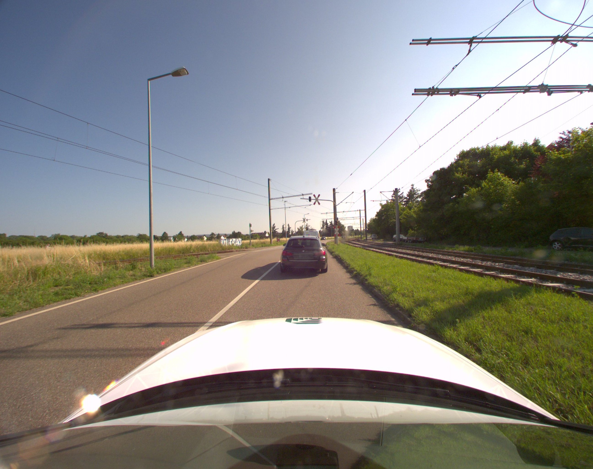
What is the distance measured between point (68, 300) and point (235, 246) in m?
23.3

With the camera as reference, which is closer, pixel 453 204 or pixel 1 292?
pixel 1 292

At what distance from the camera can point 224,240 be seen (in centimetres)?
2814

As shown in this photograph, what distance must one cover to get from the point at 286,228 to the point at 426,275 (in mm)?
40636

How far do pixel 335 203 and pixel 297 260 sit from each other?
885 inches

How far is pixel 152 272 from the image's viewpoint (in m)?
8.33

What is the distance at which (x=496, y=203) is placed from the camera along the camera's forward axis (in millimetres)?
21242

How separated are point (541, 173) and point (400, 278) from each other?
2481cm

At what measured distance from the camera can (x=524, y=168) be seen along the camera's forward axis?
993 inches

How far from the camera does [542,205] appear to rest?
55.8 ft

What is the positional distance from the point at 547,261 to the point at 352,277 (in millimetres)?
8693

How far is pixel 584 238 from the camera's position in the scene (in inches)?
507

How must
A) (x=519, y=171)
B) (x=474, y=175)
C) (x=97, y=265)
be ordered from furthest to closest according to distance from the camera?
(x=474, y=175) > (x=519, y=171) > (x=97, y=265)

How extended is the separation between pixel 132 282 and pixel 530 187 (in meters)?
29.7

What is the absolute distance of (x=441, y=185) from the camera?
97.7 feet

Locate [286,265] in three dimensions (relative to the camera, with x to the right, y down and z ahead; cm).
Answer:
(-51, 115, 797)

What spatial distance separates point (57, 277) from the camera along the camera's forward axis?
21.4 ft

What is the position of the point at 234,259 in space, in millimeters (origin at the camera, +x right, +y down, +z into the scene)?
(-4040, 1607, 13631)

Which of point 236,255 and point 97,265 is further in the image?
point 236,255

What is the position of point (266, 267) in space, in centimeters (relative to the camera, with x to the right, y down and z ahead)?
(-158, 156, 1031)

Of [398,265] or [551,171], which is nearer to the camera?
[398,265]

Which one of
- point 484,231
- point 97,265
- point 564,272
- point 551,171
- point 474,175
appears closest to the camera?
point 564,272

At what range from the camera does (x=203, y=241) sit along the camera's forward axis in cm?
2438
